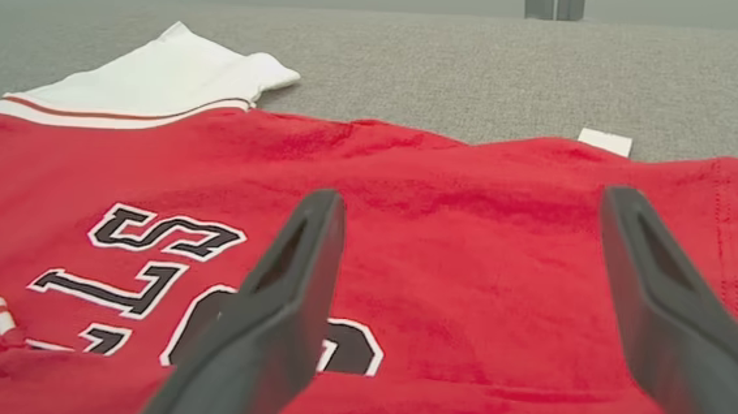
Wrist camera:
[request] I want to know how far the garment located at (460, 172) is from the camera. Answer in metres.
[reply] 0.294 m.
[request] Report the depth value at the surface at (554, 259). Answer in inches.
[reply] 10.5 in.
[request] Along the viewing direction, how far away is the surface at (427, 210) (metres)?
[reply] 0.291 m.
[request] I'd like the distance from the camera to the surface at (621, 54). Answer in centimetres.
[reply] 41.4 cm.
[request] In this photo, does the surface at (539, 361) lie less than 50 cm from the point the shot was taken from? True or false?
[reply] True.
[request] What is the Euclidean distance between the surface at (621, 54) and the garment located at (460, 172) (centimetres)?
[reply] 19.6 cm.
